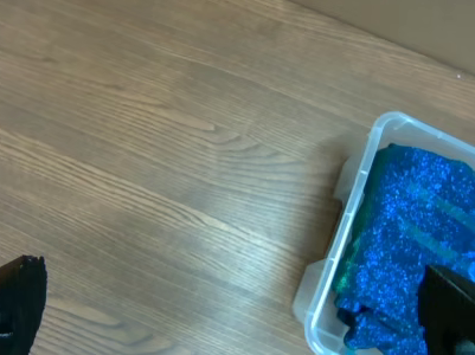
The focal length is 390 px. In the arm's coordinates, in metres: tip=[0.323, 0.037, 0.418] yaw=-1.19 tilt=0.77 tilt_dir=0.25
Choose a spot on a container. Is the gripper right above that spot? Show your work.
Container: pixel (353, 185)
Going straight down, the gripper lands at: (186, 268)
Gap right in the image ≈ 0.178 m
Gap up in the image ≈ 0.091 m
Image right, in the arm's axes = (cos(yaw), sin(yaw)) = (cos(-1.19), sin(-1.19)) = (0.372, -0.928)
Image up, in the arm's axes = (-sin(yaw), cos(yaw)) = (0.928, 0.372)
Move = gap right * image right + gap up * image up = 0.178 * (0.372, -0.928) + 0.091 * (0.928, 0.372) = (0.151, -0.131) m
Target = tip + move = (0.323, 0.037) + (0.151, -0.131) = (0.474, -0.094) m
Distance to move = sqrt(0.151^2 + (-0.131)^2) = 0.200 m
Lined up (within 0.02 m)? 0.200 >= 0.02, so no
